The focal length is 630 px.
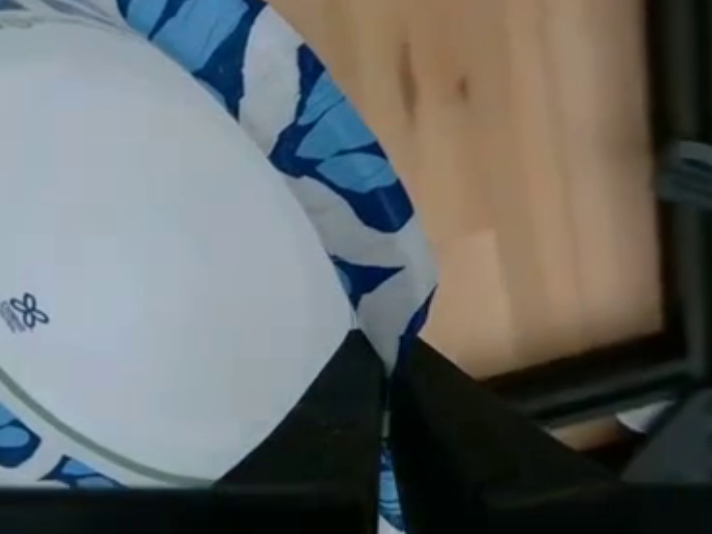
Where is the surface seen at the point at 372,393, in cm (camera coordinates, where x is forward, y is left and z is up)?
(8.0, -0.2, -1.6)

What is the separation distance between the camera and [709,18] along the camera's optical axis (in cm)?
21.6

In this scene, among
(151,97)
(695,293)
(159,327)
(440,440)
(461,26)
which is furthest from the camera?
(695,293)

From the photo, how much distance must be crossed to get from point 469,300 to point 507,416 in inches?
7.66

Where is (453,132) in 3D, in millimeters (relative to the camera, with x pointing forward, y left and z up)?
(235, -36, 50)

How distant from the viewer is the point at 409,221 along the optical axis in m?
0.087

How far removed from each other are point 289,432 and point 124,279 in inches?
3.73

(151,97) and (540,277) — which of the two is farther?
(540,277)

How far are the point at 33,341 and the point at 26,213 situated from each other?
0.035m

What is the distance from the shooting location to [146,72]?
0.384 ft

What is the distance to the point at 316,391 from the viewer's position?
3.15 inches

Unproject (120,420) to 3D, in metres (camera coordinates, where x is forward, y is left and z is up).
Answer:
(0.161, 0.061, -0.040)

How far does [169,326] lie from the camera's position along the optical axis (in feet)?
0.497

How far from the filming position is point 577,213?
25.6 cm

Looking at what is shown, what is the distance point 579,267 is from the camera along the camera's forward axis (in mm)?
267

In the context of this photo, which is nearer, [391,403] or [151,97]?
[391,403]

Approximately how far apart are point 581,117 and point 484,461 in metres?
0.204

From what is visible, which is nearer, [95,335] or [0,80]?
[0,80]

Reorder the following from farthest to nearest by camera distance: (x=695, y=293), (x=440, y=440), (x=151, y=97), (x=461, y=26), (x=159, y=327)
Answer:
(x=695, y=293)
(x=461, y=26)
(x=159, y=327)
(x=151, y=97)
(x=440, y=440)

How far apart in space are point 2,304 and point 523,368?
21.1 cm

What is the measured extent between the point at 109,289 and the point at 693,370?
9.37 inches

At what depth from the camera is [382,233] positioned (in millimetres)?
87

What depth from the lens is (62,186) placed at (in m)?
0.140
